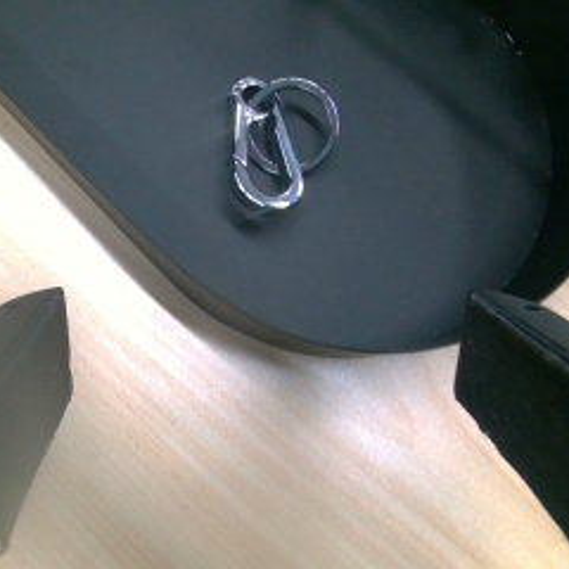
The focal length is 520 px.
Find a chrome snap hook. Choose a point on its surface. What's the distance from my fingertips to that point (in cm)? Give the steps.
Where the fingertips would meet: pixel (257, 323), depth ≈ 11.2 cm
Chrome snap hook: pixel (254, 98), depth ≈ 16.8 cm
Ahead = object depth - fingertip depth = 16.8 - 11.2 = 5.6 cm
Right of the fingertips ≈ 0.4 cm
Down from the fingertips ≈ -7.0 cm
Straight-line distance = sqrt(ahead^2 + right^2 + down^2) = sqrt(5.6^2 + 0.4^2 + (-7.0)^2) = 9.0 cm
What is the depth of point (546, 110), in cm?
17.6
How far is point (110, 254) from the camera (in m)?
0.157
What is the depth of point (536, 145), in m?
0.175
